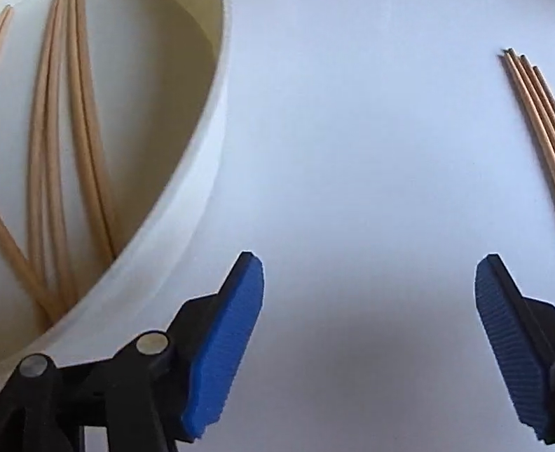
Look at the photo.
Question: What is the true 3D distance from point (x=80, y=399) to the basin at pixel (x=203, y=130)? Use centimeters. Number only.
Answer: 10

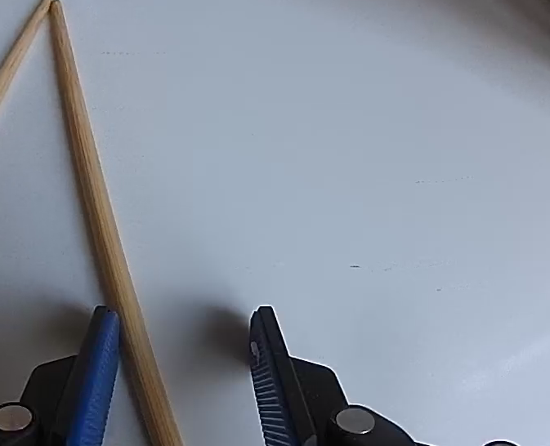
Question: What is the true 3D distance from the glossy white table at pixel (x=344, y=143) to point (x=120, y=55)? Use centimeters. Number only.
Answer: 9

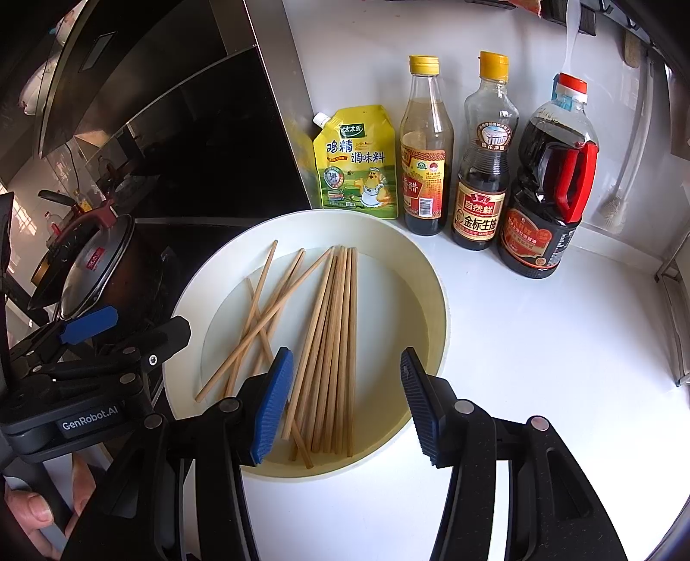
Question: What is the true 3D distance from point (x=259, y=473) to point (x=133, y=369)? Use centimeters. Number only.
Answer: 13

